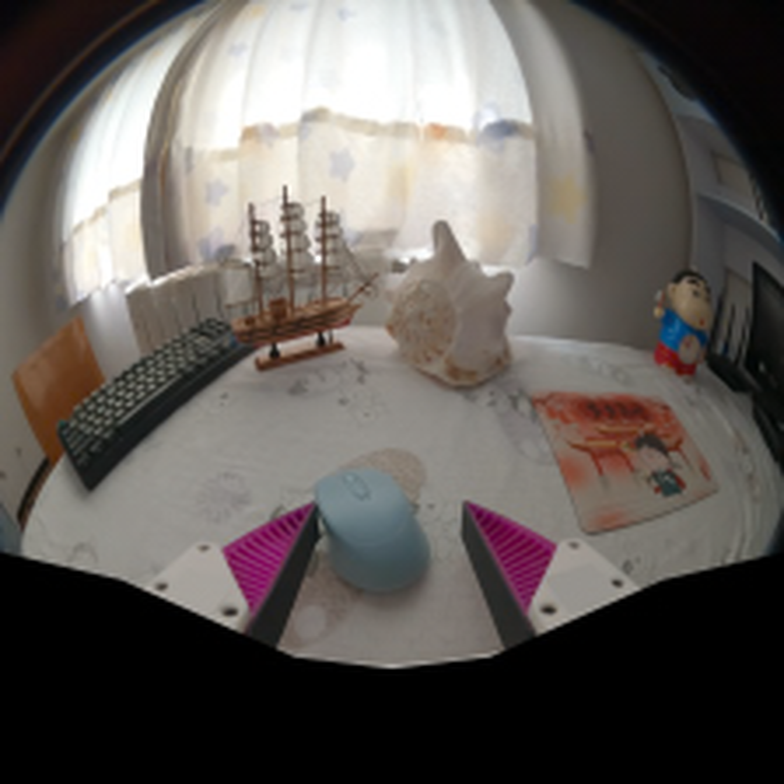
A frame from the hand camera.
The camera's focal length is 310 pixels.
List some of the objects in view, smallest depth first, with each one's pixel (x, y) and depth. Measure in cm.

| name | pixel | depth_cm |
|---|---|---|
| light blue computer mouse | [376, 540] | 15.8 |
| red mouse pad | [624, 460] | 24.4 |
| white conch shell | [449, 316] | 34.8 |
| wooden model sailing ship | [306, 306] | 39.1 |

